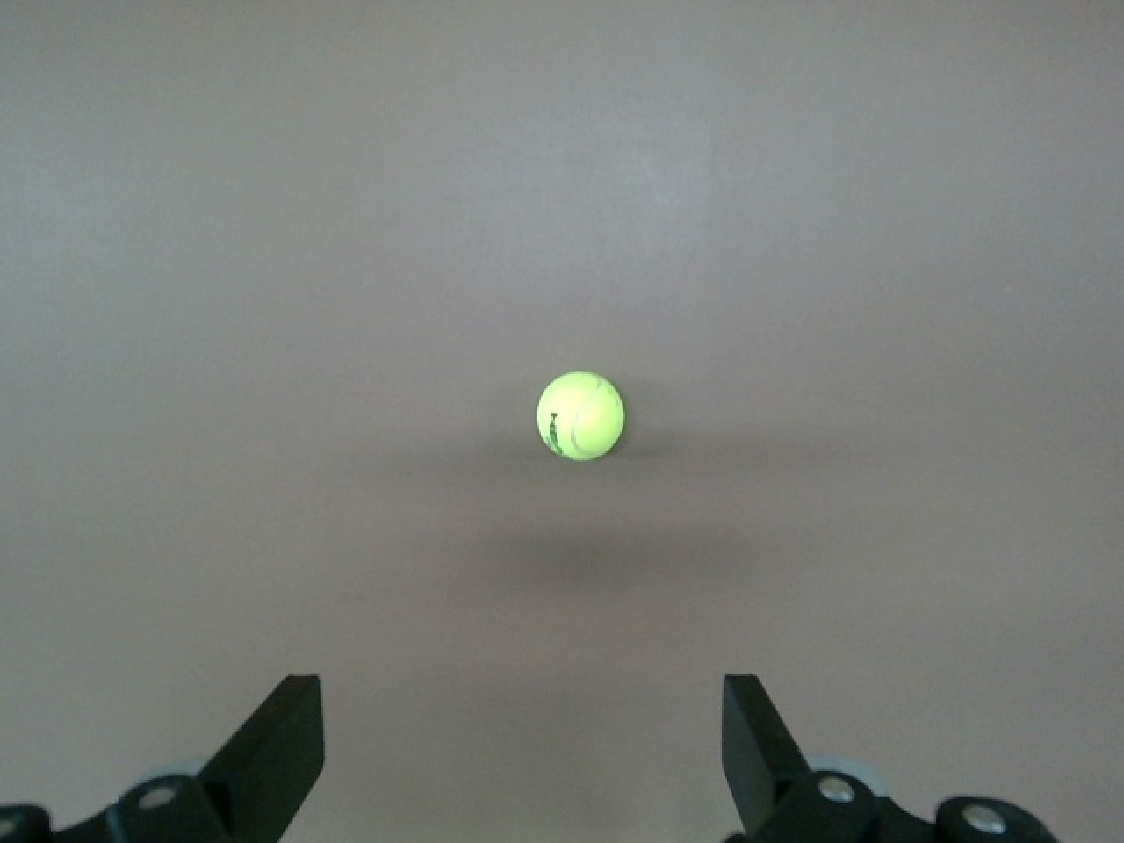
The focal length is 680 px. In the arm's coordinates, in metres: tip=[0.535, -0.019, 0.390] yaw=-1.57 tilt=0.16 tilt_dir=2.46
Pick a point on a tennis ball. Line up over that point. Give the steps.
Tennis ball: at (580, 404)
Spot straight below the gripper: (601, 415)
Gap right in the image ≈ -0.015 m
Gap up in the image ≈ 0.009 m
Image right, in the arm's axes = (cos(yaw), sin(yaw)) = (cos(-1.57), sin(-1.57)) = (0.001, -1.000)
Image up, in the arm's axes = (-sin(yaw), cos(yaw)) = (1.000, 0.001)
Move = gap right * image right + gap up * image up = -0.015 * (0.001, -1.000) + 0.009 * (1.000, 0.001) = (0.009, 0.015) m
Target = tip + move = (0.535, -0.019) + (0.009, 0.015) = (0.544, -0.004) m
Distance to move = sqrt(0.009^2 + 0.015^2) = 0.017 m
Lined up already (within 0.02 m)? 0.017 < 0.02, so yes
